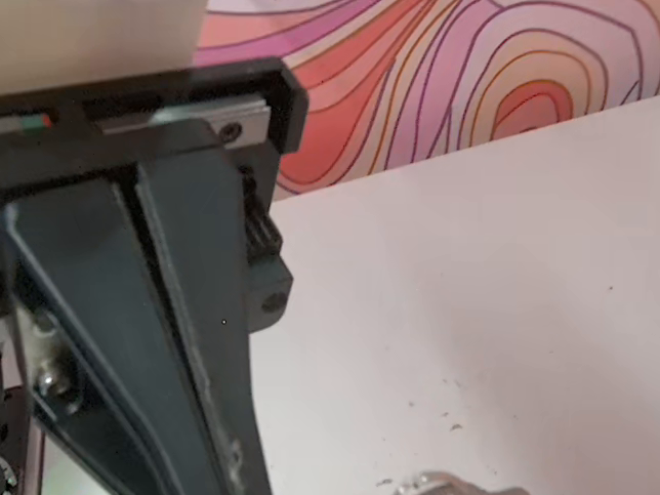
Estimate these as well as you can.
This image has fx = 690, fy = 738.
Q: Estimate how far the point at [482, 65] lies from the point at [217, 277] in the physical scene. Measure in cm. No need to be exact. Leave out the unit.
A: 68
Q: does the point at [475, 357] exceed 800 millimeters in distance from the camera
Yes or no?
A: No.
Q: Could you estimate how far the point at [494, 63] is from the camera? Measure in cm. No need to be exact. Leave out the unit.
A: 76
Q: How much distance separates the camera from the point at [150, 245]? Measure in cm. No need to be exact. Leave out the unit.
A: 13
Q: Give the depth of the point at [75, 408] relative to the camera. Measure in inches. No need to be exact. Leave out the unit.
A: 6
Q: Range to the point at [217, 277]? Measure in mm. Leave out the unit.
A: 127
